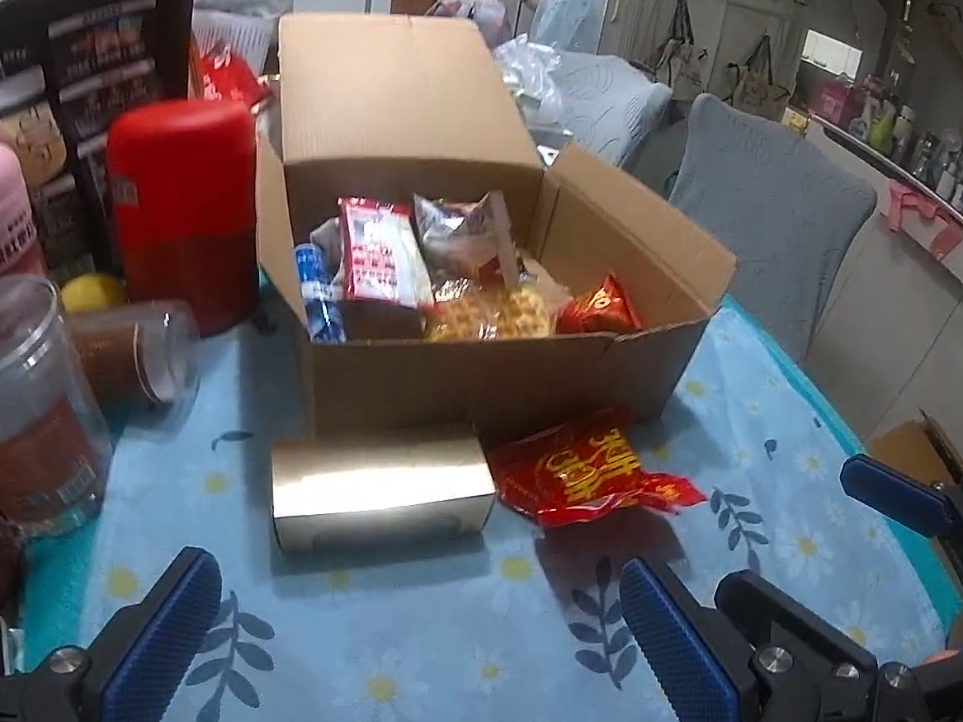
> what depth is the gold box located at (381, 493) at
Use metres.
~0.219m
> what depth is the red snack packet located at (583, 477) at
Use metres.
~0.243m
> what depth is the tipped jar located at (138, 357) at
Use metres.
~0.242m
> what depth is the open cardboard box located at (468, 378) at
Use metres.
~0.232m
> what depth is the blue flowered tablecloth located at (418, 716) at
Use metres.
~0.182m
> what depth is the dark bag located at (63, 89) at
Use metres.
~0.245m
